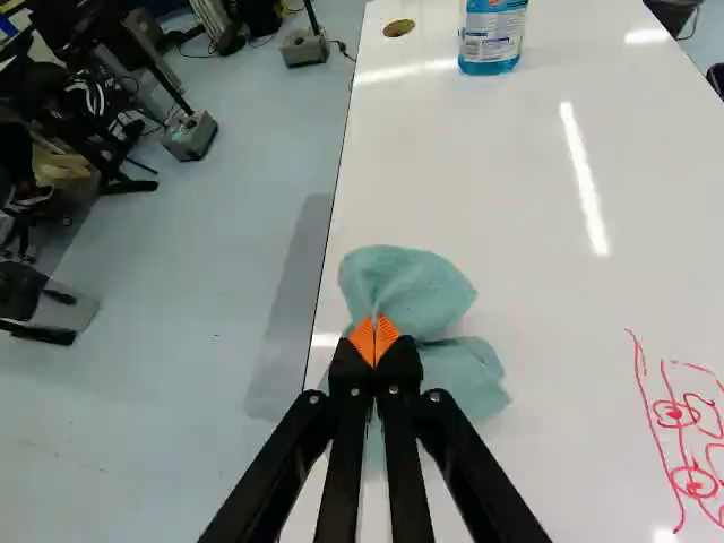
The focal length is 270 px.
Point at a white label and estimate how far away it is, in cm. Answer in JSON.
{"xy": [492, 37], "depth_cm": 45.4}
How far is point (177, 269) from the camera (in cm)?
153.9
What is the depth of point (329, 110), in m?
1.838
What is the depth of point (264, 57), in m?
2.441
